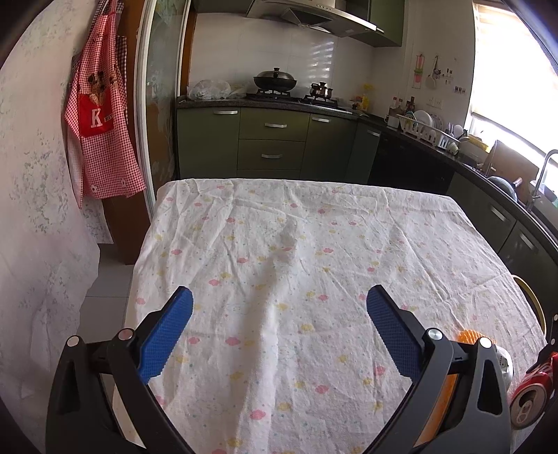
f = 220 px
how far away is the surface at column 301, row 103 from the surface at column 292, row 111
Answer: 13.8 centimeters
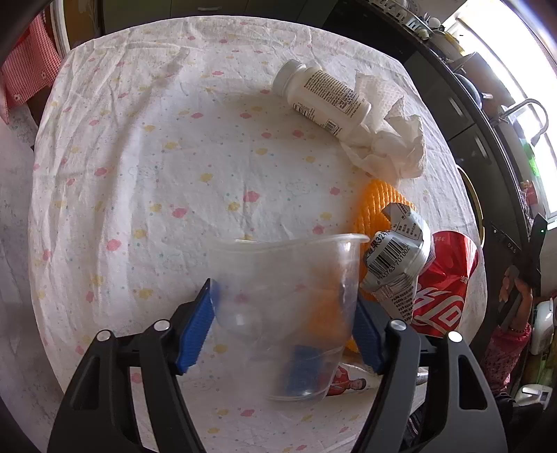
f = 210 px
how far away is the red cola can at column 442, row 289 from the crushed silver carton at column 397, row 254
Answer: 5.8 centimeters
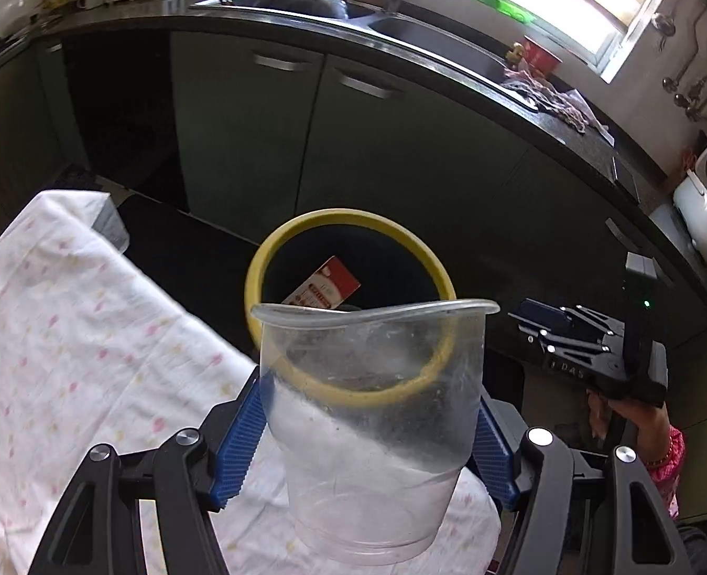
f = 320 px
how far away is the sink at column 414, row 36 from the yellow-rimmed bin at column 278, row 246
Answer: 76.7 centimeters
